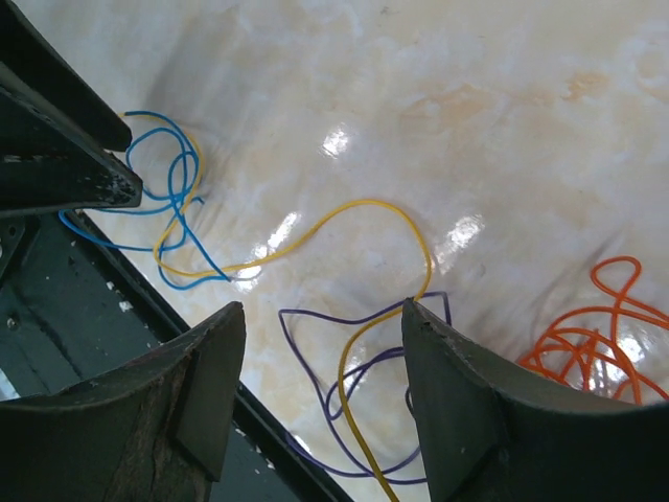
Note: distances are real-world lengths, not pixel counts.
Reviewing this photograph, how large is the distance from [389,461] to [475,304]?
0.08 metres

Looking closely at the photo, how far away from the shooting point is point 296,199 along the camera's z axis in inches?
8.34

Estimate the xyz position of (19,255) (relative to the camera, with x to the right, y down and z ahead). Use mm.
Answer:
(-222, 1, 286)

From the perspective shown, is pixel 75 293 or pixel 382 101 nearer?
pixel 382 101

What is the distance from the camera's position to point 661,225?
153mm

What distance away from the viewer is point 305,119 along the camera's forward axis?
0.21 m

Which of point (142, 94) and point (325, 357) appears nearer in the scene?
point (325, 357)

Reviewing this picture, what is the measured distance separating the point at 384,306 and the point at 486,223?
0.195ft

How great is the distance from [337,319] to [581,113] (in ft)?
0.45

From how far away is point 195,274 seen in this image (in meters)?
0.24

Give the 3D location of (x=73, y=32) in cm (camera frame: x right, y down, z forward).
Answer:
(-17.9, -15.2, 27.8)

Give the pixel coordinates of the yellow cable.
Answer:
(312, 231)

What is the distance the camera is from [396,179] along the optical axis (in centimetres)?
19.2

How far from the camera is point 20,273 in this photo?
0.29 m

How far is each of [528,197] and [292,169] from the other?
0.372 feet

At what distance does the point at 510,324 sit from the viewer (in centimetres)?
17.3

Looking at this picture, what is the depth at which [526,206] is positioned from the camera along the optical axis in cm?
17.1

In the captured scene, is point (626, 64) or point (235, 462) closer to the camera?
point (626, 64)
